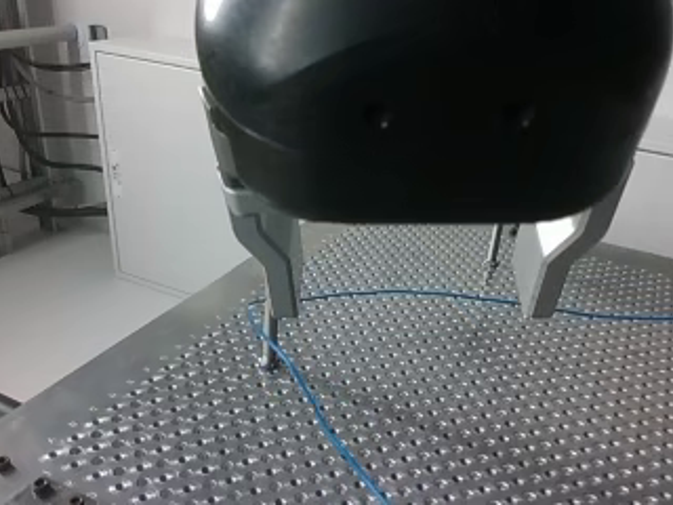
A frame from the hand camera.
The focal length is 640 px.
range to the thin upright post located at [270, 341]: 0.55 m
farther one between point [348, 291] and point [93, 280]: point [93, 280]
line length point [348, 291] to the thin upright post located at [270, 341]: 0.17 m
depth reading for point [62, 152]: 2.19 m
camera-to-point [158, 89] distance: 1.69 m
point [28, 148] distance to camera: 2.14 m
